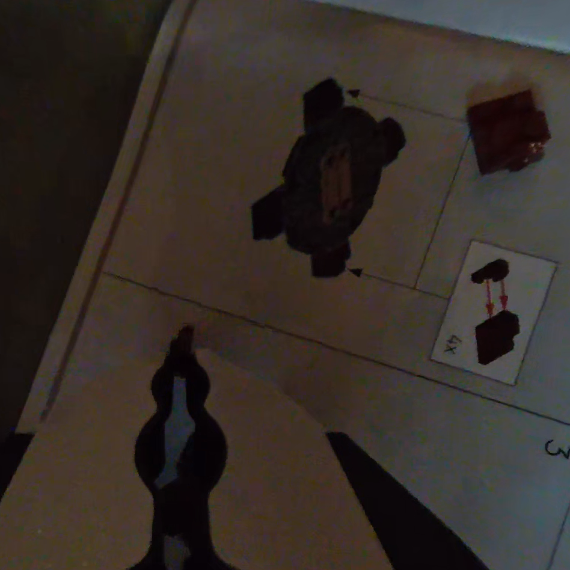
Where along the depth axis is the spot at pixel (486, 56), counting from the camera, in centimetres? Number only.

17.5

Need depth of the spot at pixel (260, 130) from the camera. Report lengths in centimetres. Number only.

16.5

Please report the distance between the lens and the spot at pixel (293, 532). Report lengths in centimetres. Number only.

7.0

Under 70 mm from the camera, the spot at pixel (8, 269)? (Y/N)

N.

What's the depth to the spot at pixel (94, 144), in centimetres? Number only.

16.2

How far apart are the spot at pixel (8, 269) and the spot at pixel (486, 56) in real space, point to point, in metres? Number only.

0.158

